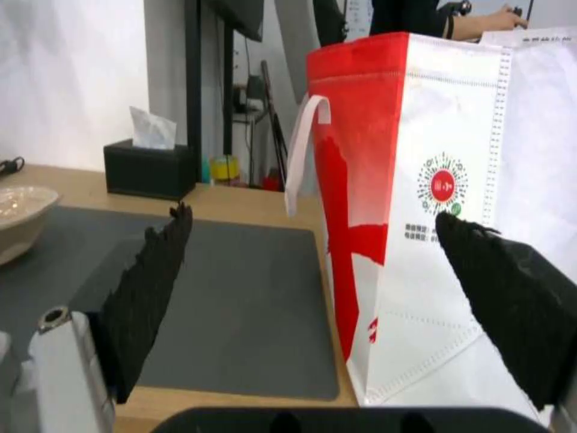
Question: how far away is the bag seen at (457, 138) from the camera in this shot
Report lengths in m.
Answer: Its depth is about 0.261 m.

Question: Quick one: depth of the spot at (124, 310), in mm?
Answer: The spot at (124, 310) sits about 79 mm away.

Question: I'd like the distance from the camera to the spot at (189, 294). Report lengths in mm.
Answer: Around 461 mm.

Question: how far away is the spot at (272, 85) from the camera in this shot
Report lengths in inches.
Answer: Roughly 116.7 in from the viewpoint.

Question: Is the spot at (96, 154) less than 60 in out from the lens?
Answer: Yep

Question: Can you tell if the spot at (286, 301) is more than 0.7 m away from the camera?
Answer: Nope

